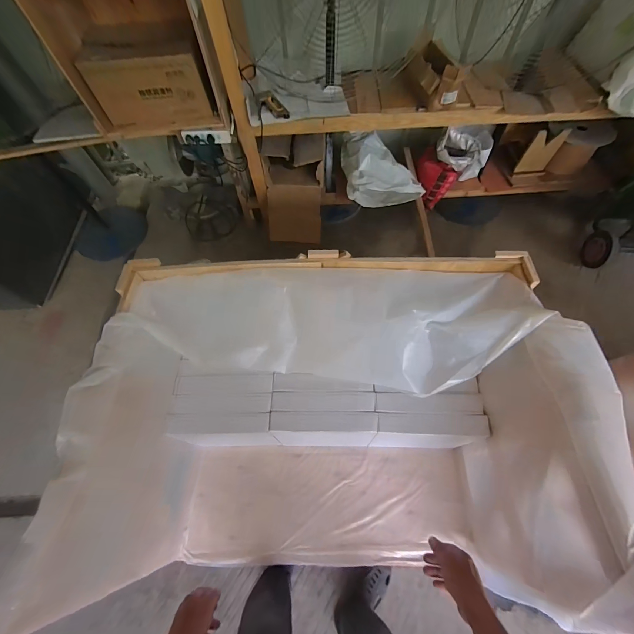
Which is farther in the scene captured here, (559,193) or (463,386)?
(559,193)

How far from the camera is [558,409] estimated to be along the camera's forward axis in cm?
59.0

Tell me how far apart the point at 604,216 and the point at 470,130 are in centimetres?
87.2

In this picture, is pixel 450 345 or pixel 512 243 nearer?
pixel 450 345

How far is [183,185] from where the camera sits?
1.881 meters

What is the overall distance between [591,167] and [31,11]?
2.420 meters

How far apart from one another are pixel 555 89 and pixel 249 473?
2.044m

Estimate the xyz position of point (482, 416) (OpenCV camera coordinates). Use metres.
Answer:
(0.491, 0.296, 0.878)

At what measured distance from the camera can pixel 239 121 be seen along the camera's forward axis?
4.095 ft

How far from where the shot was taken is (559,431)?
58.9 cm

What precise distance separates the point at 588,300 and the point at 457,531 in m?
1.443

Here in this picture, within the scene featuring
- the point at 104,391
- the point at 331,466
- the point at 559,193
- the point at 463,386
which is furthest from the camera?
the point at 559,193

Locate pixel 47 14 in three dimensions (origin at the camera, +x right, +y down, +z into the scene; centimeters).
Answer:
(-90.8, -102.1, 99.8)

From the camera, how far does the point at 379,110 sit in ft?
4.268

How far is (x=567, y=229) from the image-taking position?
1815 millimetres

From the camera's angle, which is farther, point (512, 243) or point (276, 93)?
point (512, 243)

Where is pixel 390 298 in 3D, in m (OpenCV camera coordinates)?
(0.207, -0.053, 0.836)

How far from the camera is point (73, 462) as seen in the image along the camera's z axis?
0.575 m

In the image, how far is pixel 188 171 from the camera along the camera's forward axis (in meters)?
1.718

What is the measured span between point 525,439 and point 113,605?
1.521 meters

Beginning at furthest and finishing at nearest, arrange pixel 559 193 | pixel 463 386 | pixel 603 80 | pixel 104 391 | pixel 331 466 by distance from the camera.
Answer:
pixel 559 193, pixel 603 80, pixel 331 466, pixel 463 386, pixel 104 391

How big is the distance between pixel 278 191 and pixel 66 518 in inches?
56.68

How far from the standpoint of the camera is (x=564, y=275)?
170.8 centimetres
